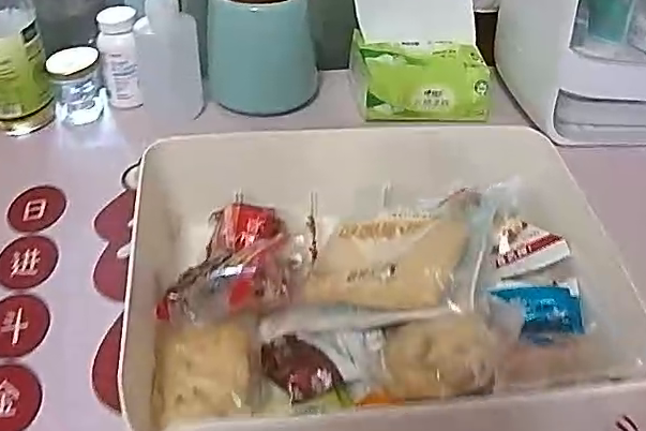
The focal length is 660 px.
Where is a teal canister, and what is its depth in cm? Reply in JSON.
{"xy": [263, 43], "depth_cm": 58.8}
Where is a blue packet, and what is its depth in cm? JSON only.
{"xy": [541, 311], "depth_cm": 40.9}
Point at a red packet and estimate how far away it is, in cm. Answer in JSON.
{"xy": [246, 231], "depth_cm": 49.0}
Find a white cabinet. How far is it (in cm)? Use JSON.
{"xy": [627, 5], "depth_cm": 49.7}
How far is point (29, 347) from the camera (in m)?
0.462
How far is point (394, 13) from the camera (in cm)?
61.1
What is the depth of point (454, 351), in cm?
34.9
